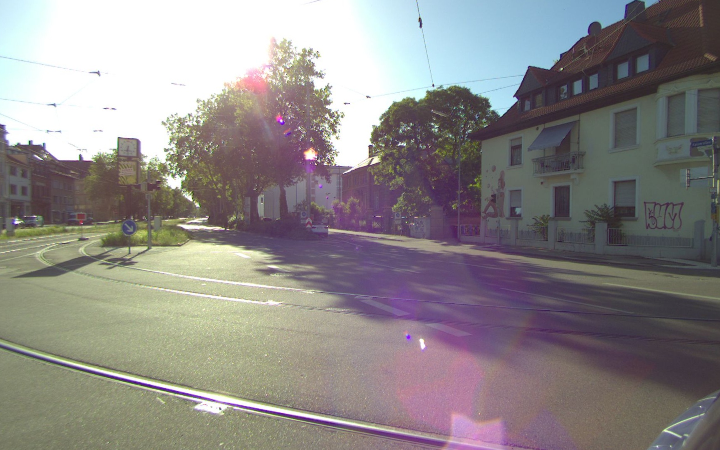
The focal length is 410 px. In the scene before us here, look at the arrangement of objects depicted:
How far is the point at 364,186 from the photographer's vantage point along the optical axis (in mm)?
66322

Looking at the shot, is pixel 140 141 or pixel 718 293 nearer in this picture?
pixel 718 293

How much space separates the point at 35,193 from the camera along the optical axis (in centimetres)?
7560

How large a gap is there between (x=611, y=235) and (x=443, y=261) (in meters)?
9.86

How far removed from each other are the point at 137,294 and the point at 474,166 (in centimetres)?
3119

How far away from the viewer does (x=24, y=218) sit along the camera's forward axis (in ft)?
202

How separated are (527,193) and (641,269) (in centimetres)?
1388

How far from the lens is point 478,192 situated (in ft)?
122

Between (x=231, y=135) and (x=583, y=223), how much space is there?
4674 centimetres

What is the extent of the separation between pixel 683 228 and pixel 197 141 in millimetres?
62708

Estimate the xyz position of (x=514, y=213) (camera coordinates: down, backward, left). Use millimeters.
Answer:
(-732, -28084, -10297)

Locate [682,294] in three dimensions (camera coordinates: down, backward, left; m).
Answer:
(1.35, -8.69, -6.54)

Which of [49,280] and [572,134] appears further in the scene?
[572,134]

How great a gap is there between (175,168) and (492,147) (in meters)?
55.6

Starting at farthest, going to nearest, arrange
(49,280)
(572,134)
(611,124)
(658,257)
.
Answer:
(572,134), (611,124), (658,257), (49,280)

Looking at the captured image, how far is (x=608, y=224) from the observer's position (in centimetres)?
1929

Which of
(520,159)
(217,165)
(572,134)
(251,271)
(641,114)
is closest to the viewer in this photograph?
(251,271)

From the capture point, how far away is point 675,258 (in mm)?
16767

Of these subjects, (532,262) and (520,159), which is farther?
(520,159)

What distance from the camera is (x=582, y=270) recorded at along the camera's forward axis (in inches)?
503

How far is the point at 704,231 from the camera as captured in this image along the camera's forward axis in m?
17.3

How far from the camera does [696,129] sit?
1732 cm

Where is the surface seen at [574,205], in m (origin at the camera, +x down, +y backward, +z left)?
(-1.04, -23.40, -11.83)
